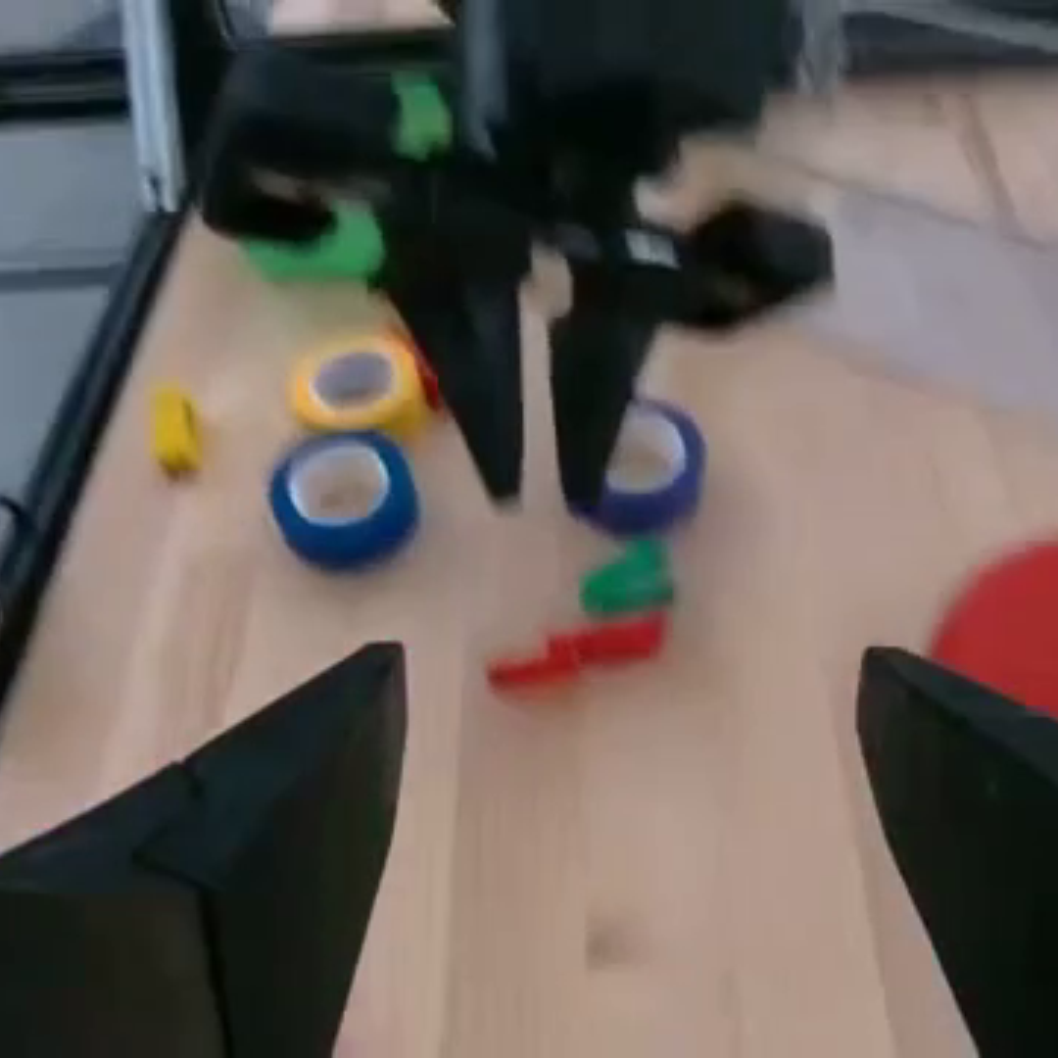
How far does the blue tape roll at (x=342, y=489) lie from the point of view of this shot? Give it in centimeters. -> That's 41.0 centimeters.
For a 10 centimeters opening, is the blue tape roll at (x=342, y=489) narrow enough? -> Yes.
